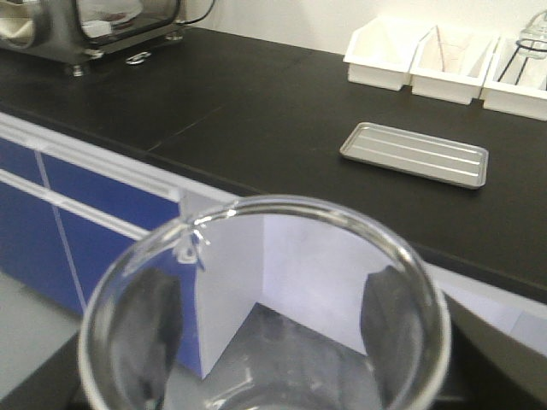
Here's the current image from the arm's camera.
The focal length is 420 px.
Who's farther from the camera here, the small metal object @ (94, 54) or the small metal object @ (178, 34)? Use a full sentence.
Checking the small metal object @ (94, 54) against the small metal object @ (178, 34), the farther from the camera turns out to be the small metal object @ (178, 34).
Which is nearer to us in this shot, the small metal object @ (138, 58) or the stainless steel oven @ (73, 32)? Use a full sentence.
In the depth comparison of the small metal object @ (138, 58) and the stainless steel oven @ (73, 32), the closer one is the stainless steel oven.
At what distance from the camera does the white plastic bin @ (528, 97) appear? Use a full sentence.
Measured from the camera, the white plastic bin @ (528, 97) is 888 millimetres away.
